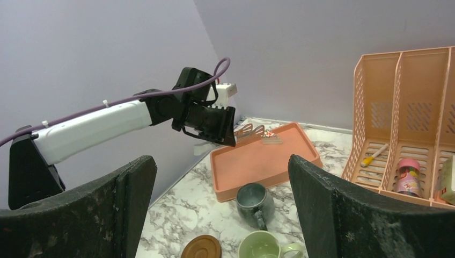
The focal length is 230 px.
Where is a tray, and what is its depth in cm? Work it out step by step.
Position in the image: (251, 162)
Opposite edges: (213, 180), (312, 143)
Size in pixels = √((312 − 213)² + (180 − 143)²) = 106 px
True size ≈ 34.2 cm
Distance = focal length × true size ÷ size in pixels = 230 × 34.2 ÷ 106 = 74.2 cm
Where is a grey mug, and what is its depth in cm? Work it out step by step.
Position in the image: (253, 199)
Opposite edges: (248, 223), (262, 185)
Size in pixels = √((262 − 248)² + (223 − 185)²) = 40 px
True size ≈ 9.9 cm
Distance = focal length × true size ÷ size in pixels = 230 × 9.9 ÷ 40 = 56.9 cm
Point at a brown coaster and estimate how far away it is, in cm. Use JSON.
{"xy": [203, 247], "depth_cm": 60.0}
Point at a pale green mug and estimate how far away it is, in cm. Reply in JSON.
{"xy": [259, 245], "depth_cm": 50.0}
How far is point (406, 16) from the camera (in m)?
0.509
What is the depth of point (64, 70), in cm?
62.4
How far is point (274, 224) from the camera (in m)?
0.590
